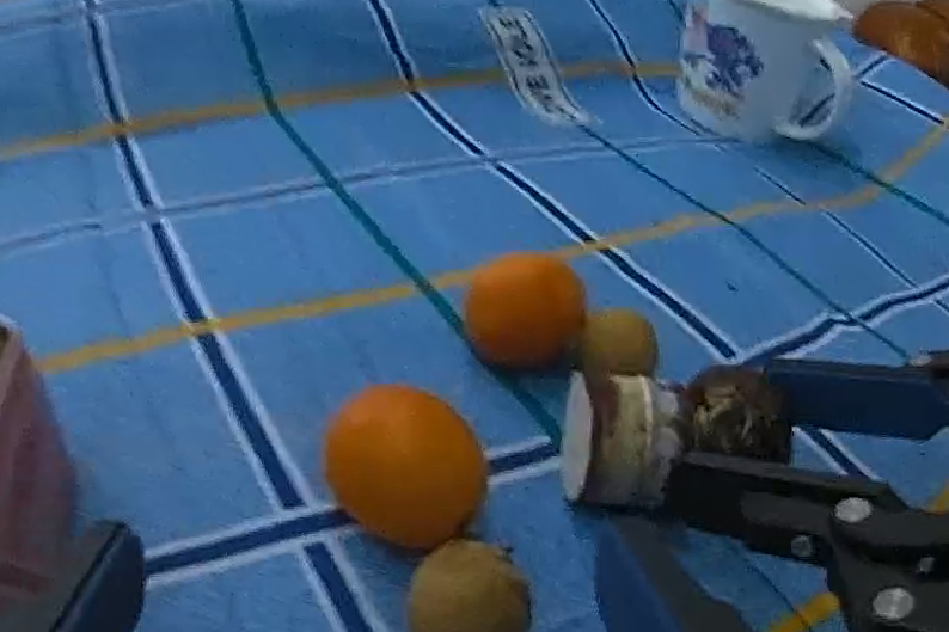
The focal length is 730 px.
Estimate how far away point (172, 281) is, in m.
0.244
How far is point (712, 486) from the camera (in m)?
0.145
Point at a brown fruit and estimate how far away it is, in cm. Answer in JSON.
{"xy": [465, 609], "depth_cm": 13.6}
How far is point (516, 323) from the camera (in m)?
0.209
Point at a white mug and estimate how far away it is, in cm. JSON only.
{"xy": [758, 28], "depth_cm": 33.4}
